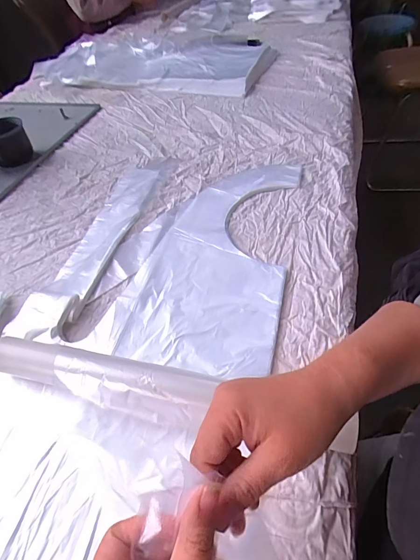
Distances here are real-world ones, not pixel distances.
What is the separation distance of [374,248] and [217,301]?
145.0 cm

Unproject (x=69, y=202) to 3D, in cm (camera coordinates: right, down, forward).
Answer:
(-24.8, -13.7, 61.9)

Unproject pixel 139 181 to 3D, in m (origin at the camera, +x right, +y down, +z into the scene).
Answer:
(-0.124, -0.173, 0.618)

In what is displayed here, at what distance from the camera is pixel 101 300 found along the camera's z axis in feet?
1.50

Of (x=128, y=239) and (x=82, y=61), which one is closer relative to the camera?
(x=128, y=239)

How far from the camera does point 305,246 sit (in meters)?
0.48

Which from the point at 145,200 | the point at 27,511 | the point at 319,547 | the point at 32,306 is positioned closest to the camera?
the point at 319,547

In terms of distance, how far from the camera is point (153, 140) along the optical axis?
736 mm

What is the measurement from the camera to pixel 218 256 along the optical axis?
0.48m

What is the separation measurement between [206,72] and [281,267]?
0.70 m

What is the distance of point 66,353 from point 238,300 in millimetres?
201

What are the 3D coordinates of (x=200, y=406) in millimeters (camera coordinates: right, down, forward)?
(-8, 115, 319)

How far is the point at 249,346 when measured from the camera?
383 mm

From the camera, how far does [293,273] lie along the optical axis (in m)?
0.45

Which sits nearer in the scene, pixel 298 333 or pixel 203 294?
pixel 298 333

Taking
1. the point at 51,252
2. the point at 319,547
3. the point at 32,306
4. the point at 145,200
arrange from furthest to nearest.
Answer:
the point at 145,200 → the point at 51,252 → the point at 32,306 → the point at 319,547

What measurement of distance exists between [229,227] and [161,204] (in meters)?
0.13

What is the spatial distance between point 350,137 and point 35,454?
69.4cm

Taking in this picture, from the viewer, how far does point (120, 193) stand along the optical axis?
1.985 feet

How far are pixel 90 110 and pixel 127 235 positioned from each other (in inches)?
20.68

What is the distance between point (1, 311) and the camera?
1.479 feet

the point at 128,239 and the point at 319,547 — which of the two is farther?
the point at 128,239

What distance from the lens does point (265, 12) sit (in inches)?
52.23
